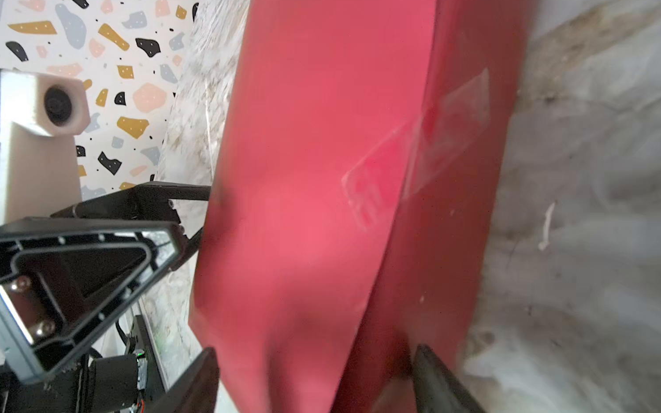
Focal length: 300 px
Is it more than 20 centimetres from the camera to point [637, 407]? no
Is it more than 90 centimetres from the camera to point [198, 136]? no
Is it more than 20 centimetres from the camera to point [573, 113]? no
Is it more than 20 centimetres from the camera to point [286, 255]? no
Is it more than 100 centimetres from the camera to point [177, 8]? no
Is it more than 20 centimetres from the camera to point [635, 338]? no
